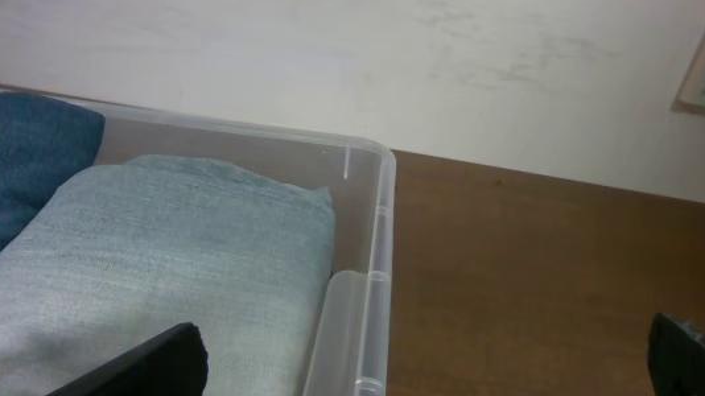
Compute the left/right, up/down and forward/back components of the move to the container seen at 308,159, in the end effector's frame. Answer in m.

0.070m left, 0.033m down, 0.206m forward.

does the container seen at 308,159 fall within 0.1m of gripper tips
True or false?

False.

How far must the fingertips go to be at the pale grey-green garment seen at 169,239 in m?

Roughly 0.158m.

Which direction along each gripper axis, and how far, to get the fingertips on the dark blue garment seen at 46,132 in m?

0.205m left, 0.001m up, 0.158m forward.

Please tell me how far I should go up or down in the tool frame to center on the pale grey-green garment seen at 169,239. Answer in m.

0.035m down.

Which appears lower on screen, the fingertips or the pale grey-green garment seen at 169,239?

The fingertips.

